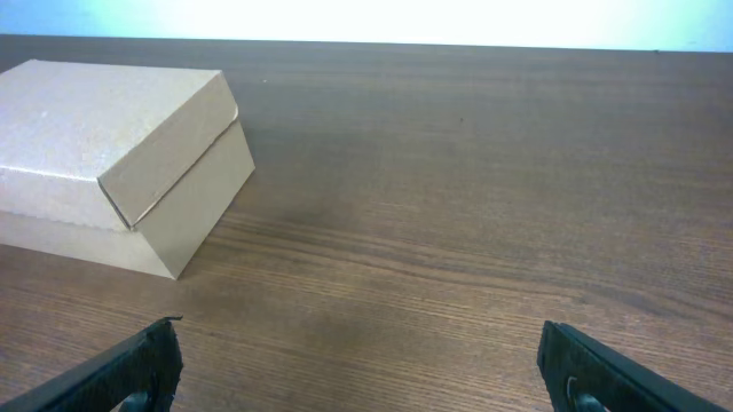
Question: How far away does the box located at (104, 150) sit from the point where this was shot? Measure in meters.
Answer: Relative to the camera, the box located at (104, 150) sits at a depth of 0.221 m.

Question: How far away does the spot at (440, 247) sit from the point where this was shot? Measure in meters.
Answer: Relative to the camera, the spot at (440, 247) sits at a depth of 0.281 m.

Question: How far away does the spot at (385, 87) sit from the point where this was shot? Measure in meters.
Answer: Relative to the camera, the spot at (385, 87) sits at a depth of 0.468 m.

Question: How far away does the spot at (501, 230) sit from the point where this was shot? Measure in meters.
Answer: Relative to the camera, the spot at (501, 230) sits at a depth of 0.289 m.

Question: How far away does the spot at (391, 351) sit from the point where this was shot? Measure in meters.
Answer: Relative to the camera, the spot at (391, 351) sits at a depth of 0.227 m.

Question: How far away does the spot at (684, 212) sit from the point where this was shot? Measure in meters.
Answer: Relative to the camera, the spot at (684, 212) sits at a depth of 0.292 m.

